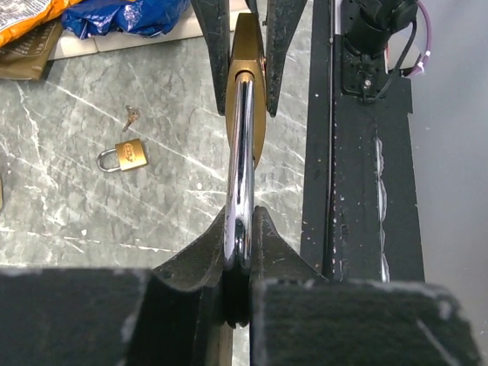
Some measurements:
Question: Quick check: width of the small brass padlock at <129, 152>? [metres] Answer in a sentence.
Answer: The width of the small brass padlock at <129, 152> is 0.04 m.

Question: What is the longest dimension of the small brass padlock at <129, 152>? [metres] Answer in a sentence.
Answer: The true length of the small brass padlock at <129, 152>, not its pixel size, is 0.06 m.

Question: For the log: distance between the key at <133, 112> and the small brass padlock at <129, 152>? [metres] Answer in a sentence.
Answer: In the real scene, the key at <133, 112> and the small brass padlock at <129, 152> are separated by 0.06 m, point to point.

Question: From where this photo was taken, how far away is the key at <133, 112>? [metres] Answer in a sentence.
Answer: The z-distance from the camera to the key at <133, 112> is 0.46 m.

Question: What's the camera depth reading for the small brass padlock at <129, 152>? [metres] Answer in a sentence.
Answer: The camera is separated from the small brass padlock at <129, 152> by 0.42 m.

